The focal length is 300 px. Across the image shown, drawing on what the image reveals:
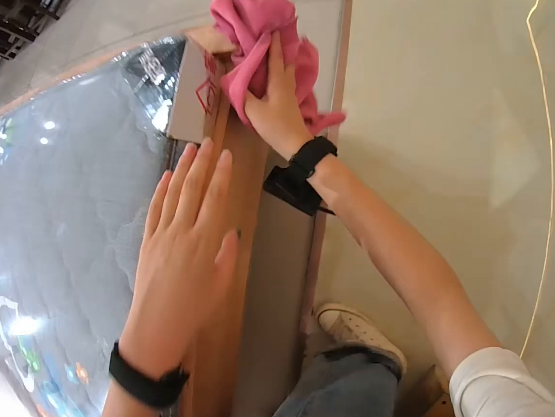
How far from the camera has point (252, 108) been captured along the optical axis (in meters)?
0.302

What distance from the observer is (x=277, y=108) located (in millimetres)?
299

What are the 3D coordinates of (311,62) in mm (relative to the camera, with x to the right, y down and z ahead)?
(44, -203, 378)

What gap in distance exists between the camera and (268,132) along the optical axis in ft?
0.998

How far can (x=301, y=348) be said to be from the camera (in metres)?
0.659

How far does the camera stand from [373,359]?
460mm

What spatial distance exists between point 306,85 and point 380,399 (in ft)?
1.419

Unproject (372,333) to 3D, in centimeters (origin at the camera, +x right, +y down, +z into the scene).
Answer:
(19.5, 25.6, 55.5)

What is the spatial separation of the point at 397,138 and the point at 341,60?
265 mm

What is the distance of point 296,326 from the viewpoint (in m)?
0.669

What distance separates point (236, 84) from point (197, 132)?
0.065 metres

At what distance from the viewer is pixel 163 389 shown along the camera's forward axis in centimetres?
17.3

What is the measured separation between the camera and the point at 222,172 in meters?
0.228

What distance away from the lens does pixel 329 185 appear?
0.297 meters

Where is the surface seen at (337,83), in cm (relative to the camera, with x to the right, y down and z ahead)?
(14.8, -31.8, 69.6)
